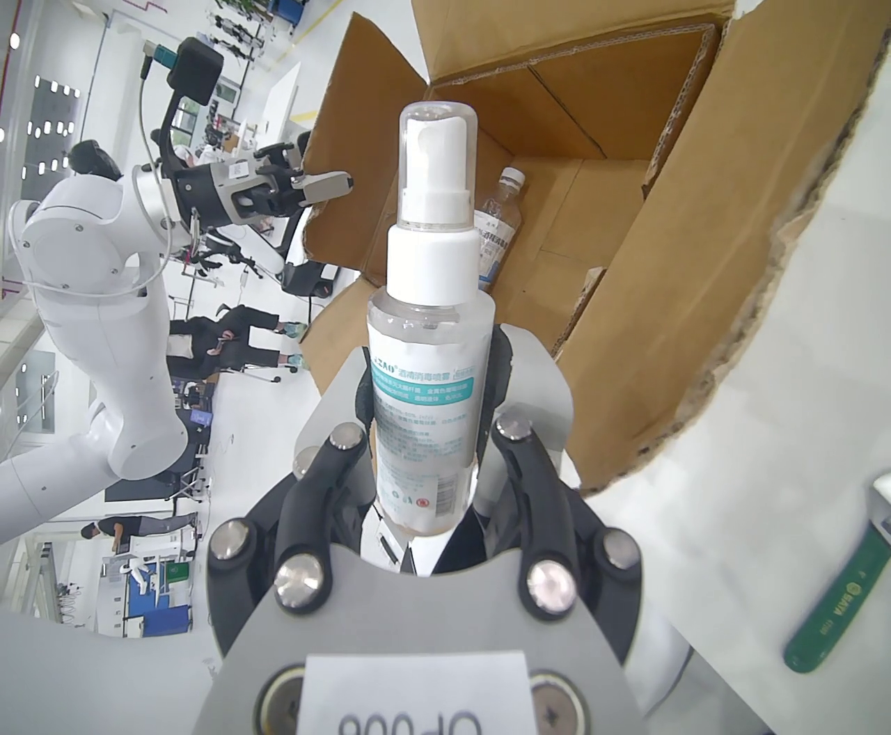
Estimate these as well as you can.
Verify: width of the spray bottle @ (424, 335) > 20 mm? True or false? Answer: True.
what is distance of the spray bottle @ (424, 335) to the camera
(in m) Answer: 0.093 m.
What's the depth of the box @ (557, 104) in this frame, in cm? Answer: 29.1 cm.
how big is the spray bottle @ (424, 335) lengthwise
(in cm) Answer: 13.9 cm.
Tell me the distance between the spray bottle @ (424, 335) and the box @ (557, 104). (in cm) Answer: 31.8 cm.
